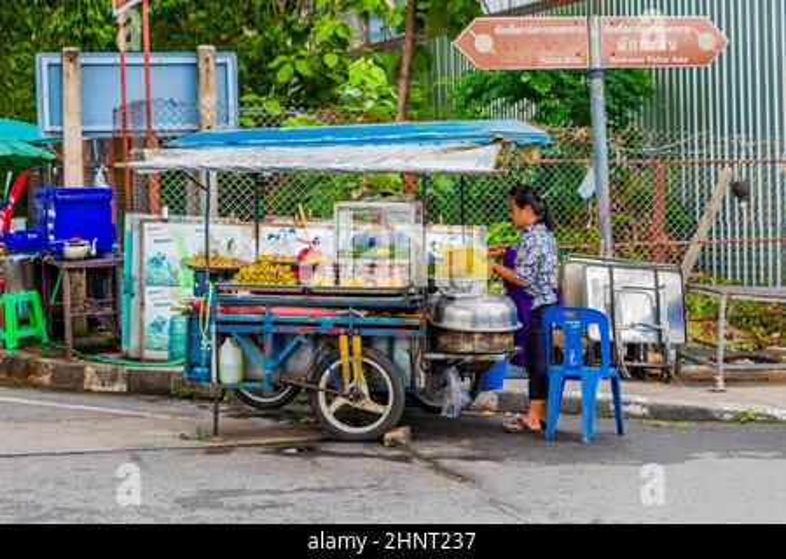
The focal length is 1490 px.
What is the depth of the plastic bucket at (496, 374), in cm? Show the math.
Edge pixels: (499, 360), (491, 390)
Actual size ≈ 21.6 cm
Size in the image = √((499 - 491)² + (390 - 360)²) = 31 px
Distance from the camera = focal length × actual size / size in the image = 1490 × 21.6 / 31 = 1038.2 cm
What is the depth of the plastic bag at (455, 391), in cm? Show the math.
Edge pixels: (455, 366), (451, 418)
Actual size ≈ 34.7 cm
Size in the image = √((455 - 451)² + (418 - 366)²) = 52 px
Distance from the camera = focal length × actual size / size in the image = 1490 × 34.7 / 52 = 994.3 cm
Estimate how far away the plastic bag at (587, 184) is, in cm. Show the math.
Edge pixels: (593, 167), (581, 198)
Actual size ≈ 29.3 cm
Size in the image = √((593 - 581)² + (198 - 167)²) = 33 px
Distance from the camera = focal length × actual size / size in the image = 1490 × 29.3 / 33 = 1322.9 cm
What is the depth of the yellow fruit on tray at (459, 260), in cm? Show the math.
Edge pixels: (435, 263), (488, 263)
Actual size ≈ 36.2 cm
Size in the image = 488 - 435 = 53 px
Distance from the camera = focal length × actual size / size in the image = 1490 × 36.2 / 53 = 1017.7 cm
